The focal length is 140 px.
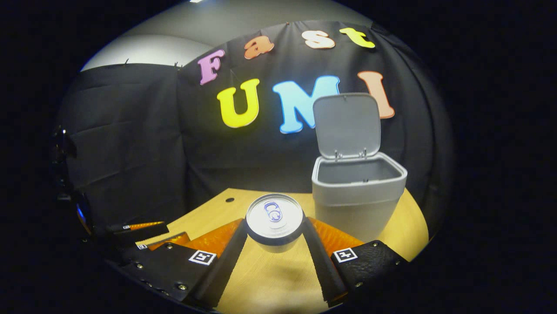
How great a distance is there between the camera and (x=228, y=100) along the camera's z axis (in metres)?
0.725

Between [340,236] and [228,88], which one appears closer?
[340,236]

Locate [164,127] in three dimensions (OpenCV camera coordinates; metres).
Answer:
(-0.843, -0.275, 0.773)

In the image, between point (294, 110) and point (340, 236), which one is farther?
point (294, 110)

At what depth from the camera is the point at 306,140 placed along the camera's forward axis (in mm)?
665

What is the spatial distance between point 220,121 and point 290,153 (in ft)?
1.566

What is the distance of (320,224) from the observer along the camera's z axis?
0.122m

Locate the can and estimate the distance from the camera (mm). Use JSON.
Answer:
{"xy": [273, 220], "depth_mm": 123}

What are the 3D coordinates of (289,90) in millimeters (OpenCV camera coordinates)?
(69, -400, 630)

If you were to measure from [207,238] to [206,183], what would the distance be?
93.1 cm

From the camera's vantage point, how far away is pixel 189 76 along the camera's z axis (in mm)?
717

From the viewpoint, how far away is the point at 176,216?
0.906 m

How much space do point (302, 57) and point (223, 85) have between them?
51.5 cm

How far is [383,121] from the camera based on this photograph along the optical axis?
0.512 m

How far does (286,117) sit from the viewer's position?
2.194ft

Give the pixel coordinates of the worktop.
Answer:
(270, 279)

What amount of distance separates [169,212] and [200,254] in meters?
1.280

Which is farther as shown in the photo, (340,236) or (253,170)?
(253,170)

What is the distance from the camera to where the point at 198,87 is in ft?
2.431
